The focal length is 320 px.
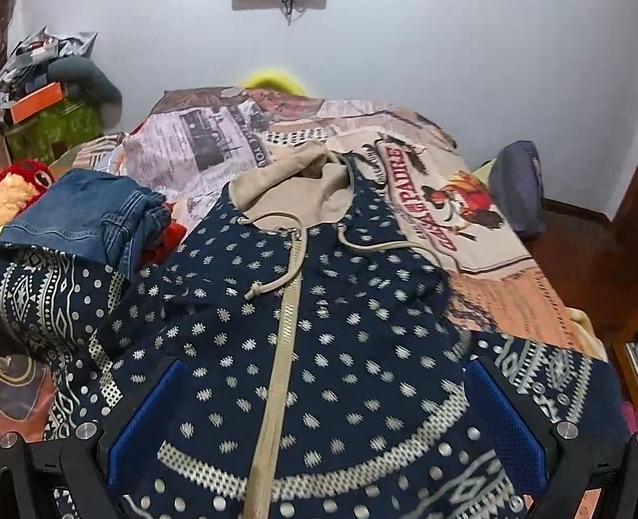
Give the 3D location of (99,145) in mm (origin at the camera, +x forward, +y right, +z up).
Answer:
(908, -782, 410)

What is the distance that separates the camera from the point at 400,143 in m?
0.59

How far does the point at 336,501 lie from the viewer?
153mm

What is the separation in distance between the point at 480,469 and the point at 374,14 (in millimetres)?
1502

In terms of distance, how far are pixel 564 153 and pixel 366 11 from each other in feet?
4.14

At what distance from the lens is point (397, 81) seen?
4.183 ft

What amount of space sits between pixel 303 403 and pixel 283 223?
0.20 m

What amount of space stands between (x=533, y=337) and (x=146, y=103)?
1847 millimetres

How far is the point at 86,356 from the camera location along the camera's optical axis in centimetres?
23.6

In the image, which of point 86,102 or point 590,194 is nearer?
point 86,102

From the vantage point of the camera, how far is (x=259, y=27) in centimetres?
115.3

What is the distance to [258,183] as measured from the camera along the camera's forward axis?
435 millimetres

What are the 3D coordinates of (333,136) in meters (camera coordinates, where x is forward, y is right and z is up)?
(0.602, 0.029, 0.241)

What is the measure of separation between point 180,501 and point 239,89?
0.81 meters

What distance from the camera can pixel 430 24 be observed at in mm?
1069

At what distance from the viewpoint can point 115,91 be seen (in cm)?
131.7

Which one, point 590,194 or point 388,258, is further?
point 590,194

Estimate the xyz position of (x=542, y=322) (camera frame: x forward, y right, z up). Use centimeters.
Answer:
(29.7, 25.2, -6.9)

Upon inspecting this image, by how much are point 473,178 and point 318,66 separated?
1.01 metres

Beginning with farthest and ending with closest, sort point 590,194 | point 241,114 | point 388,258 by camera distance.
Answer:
point 590,194, point 241,114, point 388,258

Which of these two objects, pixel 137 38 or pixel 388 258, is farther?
pixel 137 38

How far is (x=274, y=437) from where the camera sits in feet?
0.64

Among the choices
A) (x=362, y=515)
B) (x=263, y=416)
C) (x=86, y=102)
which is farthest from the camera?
(x=86, y=102)
